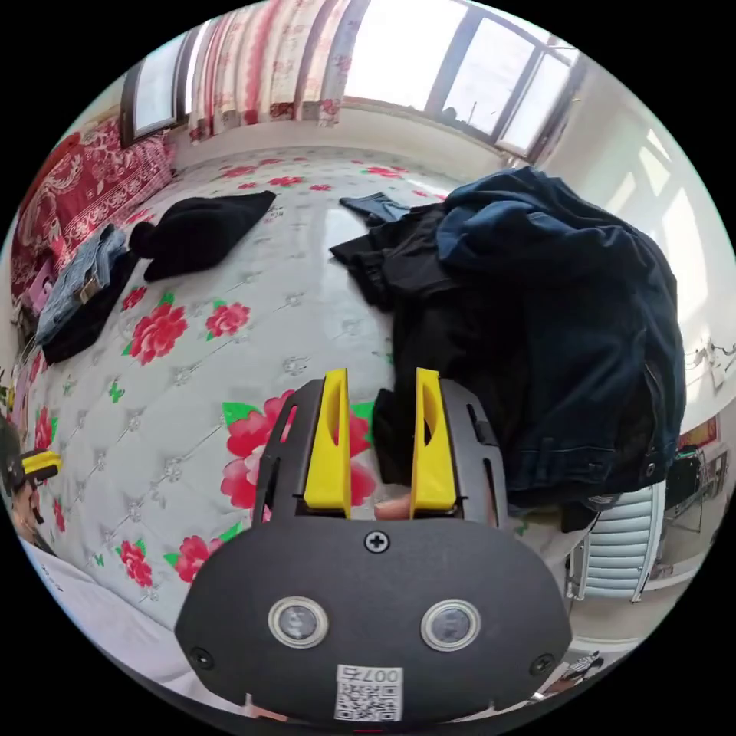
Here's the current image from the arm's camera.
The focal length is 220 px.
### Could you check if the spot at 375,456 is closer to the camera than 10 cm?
No

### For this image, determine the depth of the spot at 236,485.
Approximately 27.9 cm

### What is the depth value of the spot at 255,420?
Approximately 32.9 cm

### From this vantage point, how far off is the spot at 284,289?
Approximately 45.5 cm

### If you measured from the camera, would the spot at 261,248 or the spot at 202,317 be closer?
The spot at 202,317

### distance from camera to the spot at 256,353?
Approximately 37.9 cm

